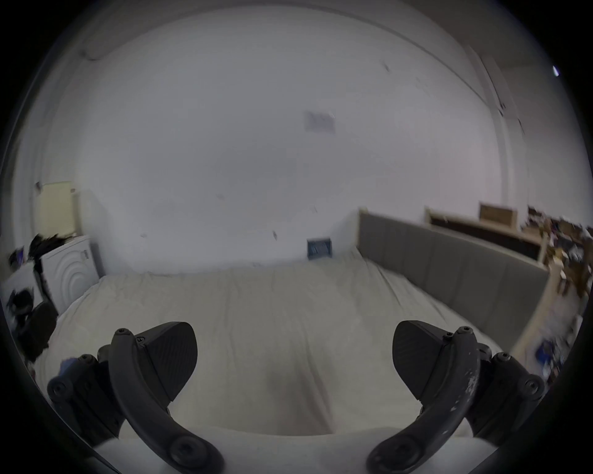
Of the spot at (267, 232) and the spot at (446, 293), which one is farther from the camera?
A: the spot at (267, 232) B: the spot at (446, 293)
A
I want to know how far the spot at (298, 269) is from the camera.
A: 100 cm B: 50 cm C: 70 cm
A
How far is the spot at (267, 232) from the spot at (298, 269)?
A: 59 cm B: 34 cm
B
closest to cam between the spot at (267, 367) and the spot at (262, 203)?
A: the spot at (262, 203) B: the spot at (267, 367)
B
